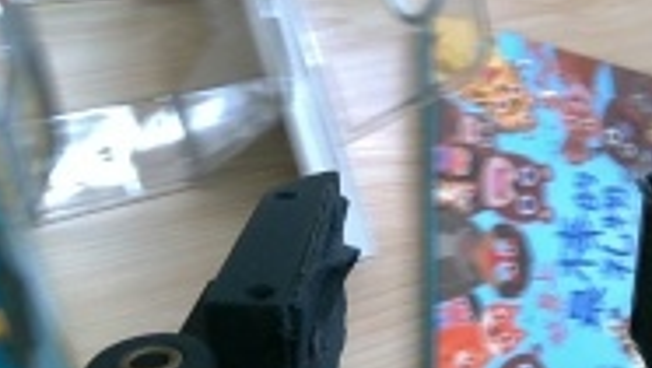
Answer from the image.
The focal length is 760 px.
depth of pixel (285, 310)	74 millimeters
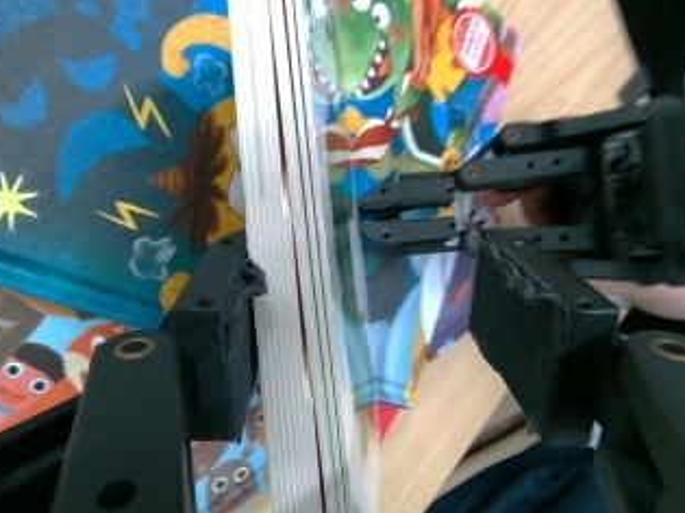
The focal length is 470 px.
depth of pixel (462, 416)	301 millimeters
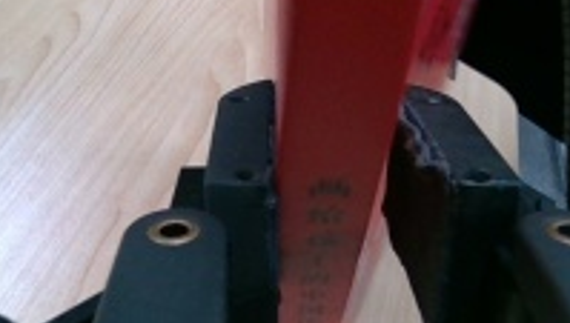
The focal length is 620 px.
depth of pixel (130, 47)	408 millimeters
